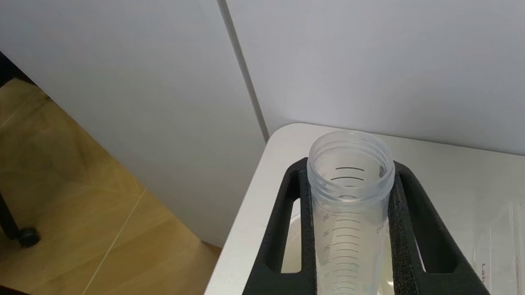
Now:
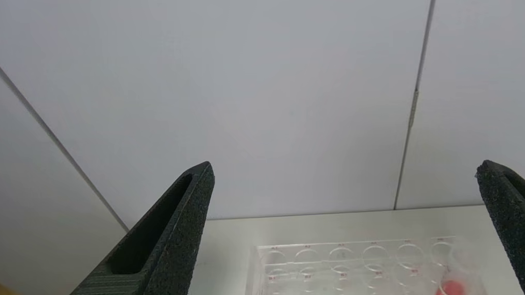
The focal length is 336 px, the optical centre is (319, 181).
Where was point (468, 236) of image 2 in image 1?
out of view
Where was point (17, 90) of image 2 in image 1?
out of view
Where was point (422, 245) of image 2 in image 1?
out of view
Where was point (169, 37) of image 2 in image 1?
out of view
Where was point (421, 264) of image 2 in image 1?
out of view
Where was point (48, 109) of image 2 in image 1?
out of view
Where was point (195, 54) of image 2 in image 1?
out of view
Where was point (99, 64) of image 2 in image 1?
out of view
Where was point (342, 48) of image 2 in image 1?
out of view
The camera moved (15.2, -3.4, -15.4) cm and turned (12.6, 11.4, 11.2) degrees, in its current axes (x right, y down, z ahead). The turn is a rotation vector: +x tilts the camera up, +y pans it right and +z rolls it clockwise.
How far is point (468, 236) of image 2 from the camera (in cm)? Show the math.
Match in image 1: out of view, so can't triangulate
Depth ~ 46.9 cm
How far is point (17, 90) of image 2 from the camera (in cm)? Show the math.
Match in image 1: out of view, so can't triangulate
Depth ~ 34.7 cm
